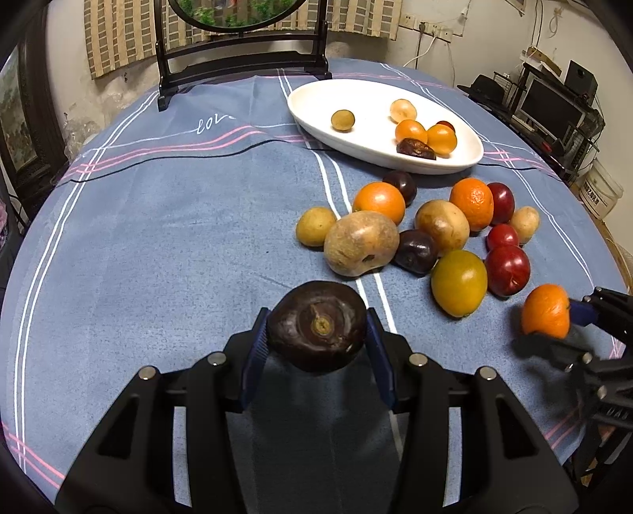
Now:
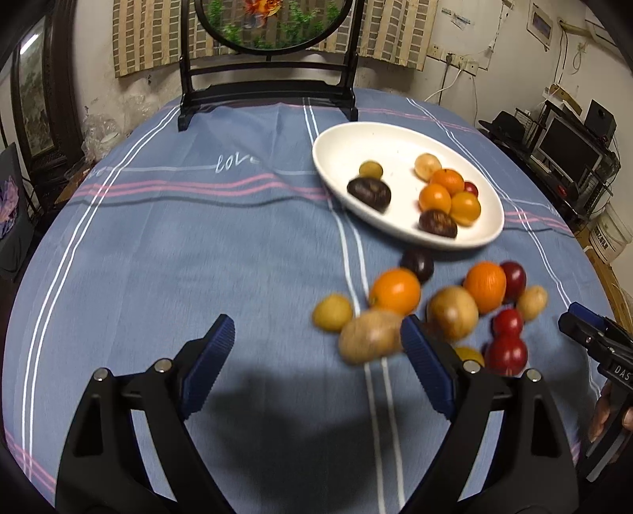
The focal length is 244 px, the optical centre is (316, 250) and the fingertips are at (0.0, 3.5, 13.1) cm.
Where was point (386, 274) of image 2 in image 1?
[367, 185]
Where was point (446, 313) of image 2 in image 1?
[434, 221]
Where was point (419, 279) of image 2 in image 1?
[402, 194]
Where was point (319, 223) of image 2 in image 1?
[298, 159]
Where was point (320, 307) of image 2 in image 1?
[302, 219]
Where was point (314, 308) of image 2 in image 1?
[296, 225]
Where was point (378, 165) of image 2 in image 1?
[351, 113]
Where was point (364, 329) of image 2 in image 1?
[347, 226]
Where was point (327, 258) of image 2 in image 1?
[308, 186]
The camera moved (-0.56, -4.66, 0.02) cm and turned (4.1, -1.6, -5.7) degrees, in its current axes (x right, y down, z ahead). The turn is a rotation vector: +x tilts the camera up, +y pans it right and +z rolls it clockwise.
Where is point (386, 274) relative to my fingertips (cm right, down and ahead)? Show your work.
Match in image 1: (367, 185)
Lens distortion: small
With the camera's turn undone = (367, 185) rotated by (-4.1, 1.6, 5.7) degrees = (379, 209)
Parallax in y = 209 − 274 = -65 px
Pixels from centre = 209 − 250 = -41 px
Depth = (focal length × move down − pixels from centre × move ahead) ÷ parallax = (244 × (-4.66) − (-41) × 0.02) ÷ (-65) = (-1137.04 − (-0.82)) ÷ (-65) = -1136.22 ÷ (-65) = 17.5 cm
Right of the camera ≈ 5.2 cm
Down from the camera ≈ 1.7 cm
Offset = (right, down, depth) − fingertips = (5.2, 1.7, 17.5) − (0.0, 3.5, 13.1) = (5.2, -1.8, 4.4) cm
Would closing now pinch that exact spot? no
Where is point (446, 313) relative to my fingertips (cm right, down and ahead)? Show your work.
Match in image 1: (434, 221)
Lens distortion: too large to triangulate
Depth by eye ≈ 15.4 cm
Right of the camera ≈ 9.4 cm
Down from the camera ≈ 4.5 cm
Offset = (right, down, depth) − fingertips = (9.4, 4.5, 15.4) − (0.0, 3.5, 13.1) = (9.4, 1.0, 2.3) cm
Would closing now pinch that exact spot? no
